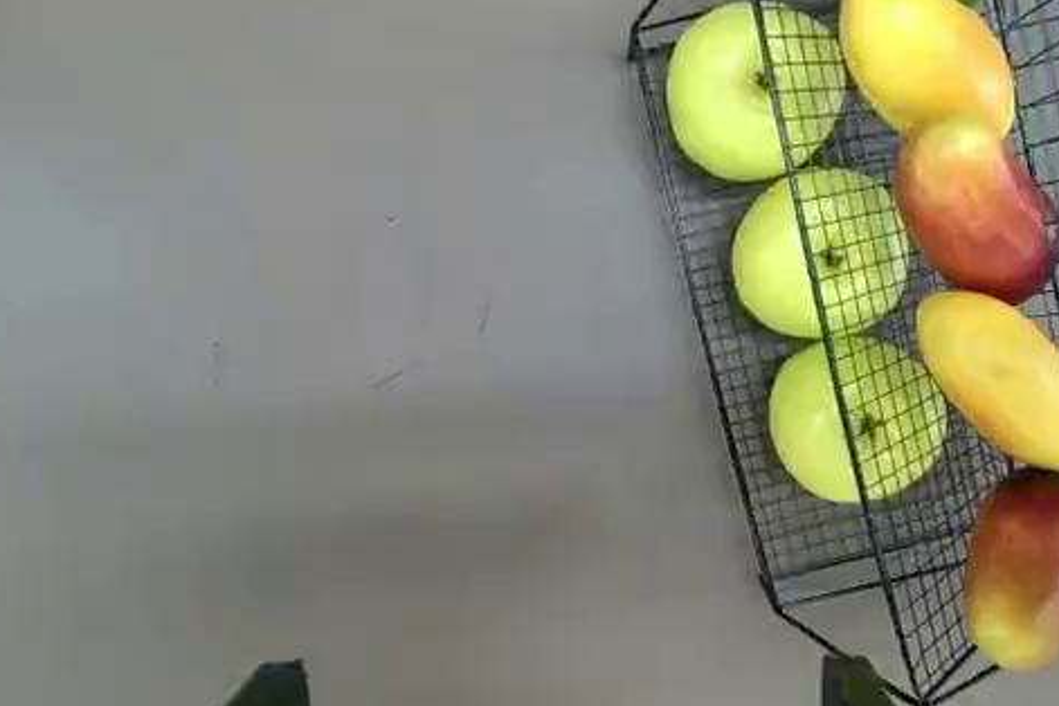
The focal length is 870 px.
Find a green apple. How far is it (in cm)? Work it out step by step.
Position in the image: (720, 91)
Endpoints: (666, 92), (844, 92)
Apparent size = 844 − 666 = 178 px
Physical size ≈ 10.9 cm
Distance from the camera = focal length × physical size ÷ apparent size = 870 × 10.9 ÷ 178 = 53.3 cm
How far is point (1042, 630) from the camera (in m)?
0.416
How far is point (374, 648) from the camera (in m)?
0.643
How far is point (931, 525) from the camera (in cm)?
63.9
